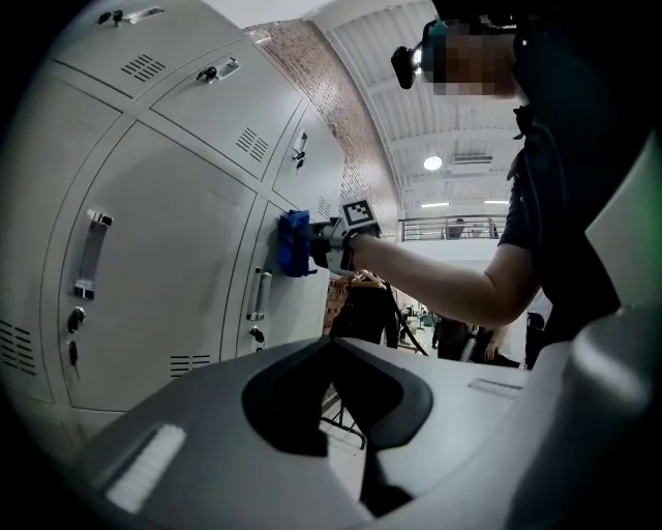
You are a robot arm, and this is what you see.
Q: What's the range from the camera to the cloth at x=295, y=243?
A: 0.35 meters.
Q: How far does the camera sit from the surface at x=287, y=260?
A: 0.34 meters.
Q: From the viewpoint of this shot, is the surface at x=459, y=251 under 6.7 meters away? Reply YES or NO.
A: YES.
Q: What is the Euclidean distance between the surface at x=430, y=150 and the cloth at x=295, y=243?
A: 5.18 meters.
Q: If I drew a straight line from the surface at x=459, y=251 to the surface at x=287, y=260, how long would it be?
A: 5.08 meters.
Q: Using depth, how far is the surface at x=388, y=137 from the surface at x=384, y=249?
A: 4.85 meters.
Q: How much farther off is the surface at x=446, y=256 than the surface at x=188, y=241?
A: 3.70 meters.
